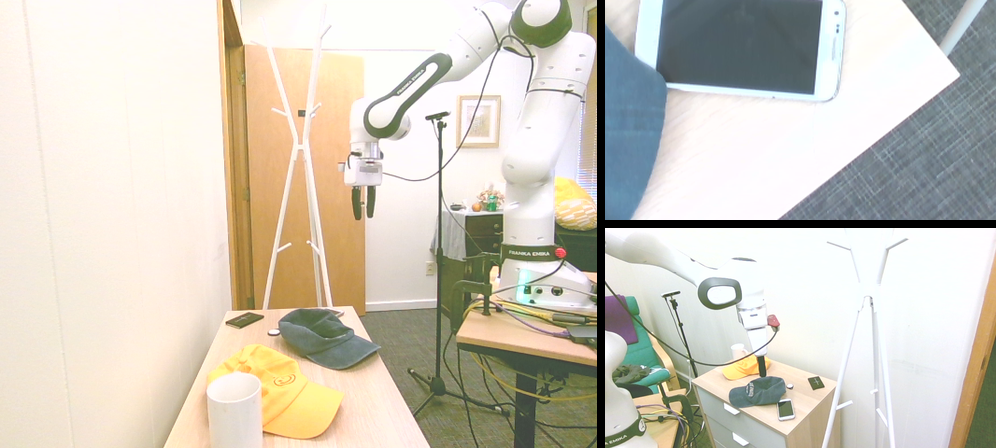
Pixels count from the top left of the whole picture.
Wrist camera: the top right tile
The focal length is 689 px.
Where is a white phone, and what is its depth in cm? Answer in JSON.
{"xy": [744, 39], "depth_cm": 43.4}
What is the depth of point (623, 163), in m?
0.42
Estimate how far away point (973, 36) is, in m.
1.07
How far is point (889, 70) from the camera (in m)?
0.44
